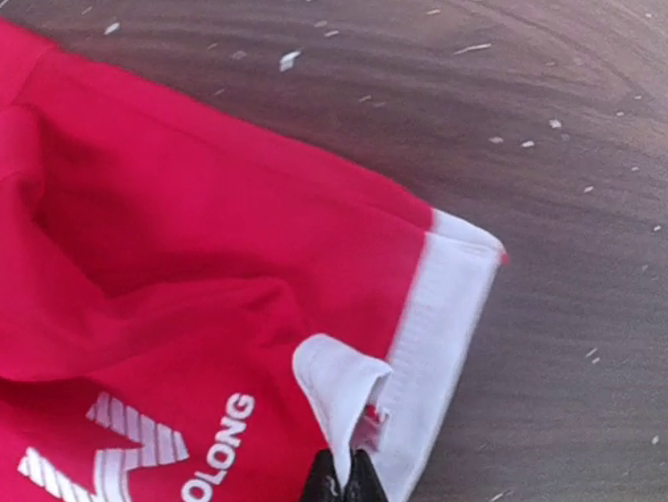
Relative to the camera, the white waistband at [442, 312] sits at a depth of 12 centimeters.
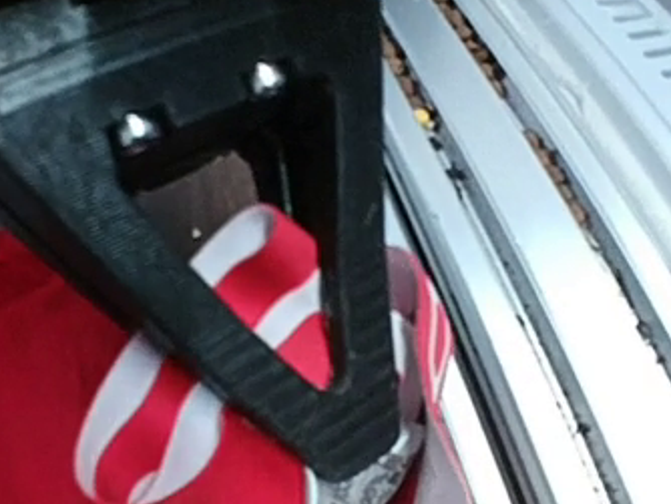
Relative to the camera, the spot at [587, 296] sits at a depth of 17 centimeters.
